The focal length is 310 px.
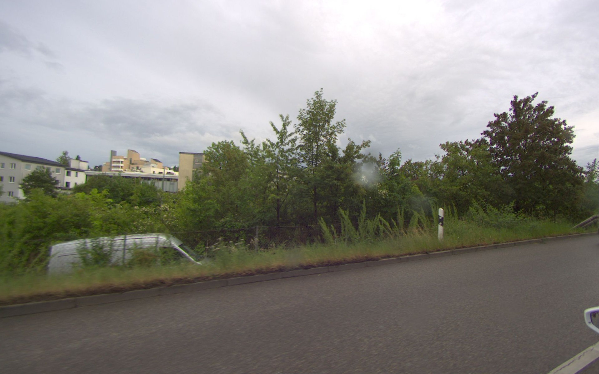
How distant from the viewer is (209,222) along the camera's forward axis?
14883mm

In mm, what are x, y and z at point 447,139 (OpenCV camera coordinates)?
(7872, -2589, 16627)

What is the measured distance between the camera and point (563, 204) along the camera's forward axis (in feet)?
52.9

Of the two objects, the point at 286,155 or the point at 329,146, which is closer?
the point at 329,146

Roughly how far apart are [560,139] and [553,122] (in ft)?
5.80

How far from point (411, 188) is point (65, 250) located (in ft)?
45.8

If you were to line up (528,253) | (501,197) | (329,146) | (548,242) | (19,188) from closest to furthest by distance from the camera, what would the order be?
1. (528,253)
2. (548,242)
3. (329,146)
4. (501,197)
5. (19,188)

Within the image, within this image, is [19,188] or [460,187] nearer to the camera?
[460,187]

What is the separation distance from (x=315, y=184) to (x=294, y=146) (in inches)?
90.3

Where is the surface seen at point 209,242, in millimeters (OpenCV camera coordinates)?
(-5410, 2953, 17932)

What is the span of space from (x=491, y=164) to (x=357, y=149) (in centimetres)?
923

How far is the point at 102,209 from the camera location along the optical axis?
55.9ft

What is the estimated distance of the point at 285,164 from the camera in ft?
45.2

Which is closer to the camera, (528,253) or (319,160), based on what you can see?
(528,253)

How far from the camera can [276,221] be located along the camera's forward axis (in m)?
14.6

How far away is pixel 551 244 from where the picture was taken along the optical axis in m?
9.42

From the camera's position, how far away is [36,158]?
72.5 meters

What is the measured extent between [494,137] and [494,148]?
5.28 ft

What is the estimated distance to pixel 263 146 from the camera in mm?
15598

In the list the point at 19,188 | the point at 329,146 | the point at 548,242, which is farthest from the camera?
the point at 19,188

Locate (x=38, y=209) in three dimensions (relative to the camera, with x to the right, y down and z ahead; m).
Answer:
(-12.54, 0.95, 14.65)

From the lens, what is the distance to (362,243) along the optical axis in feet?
23.1

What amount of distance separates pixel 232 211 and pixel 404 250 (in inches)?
493
